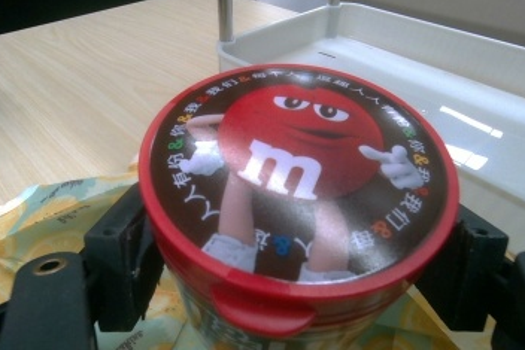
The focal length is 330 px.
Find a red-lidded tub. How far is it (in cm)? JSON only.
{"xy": [299, 177], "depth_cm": 6.5}
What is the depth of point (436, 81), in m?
0.321
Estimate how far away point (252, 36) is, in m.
0.303
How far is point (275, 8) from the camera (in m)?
0.603
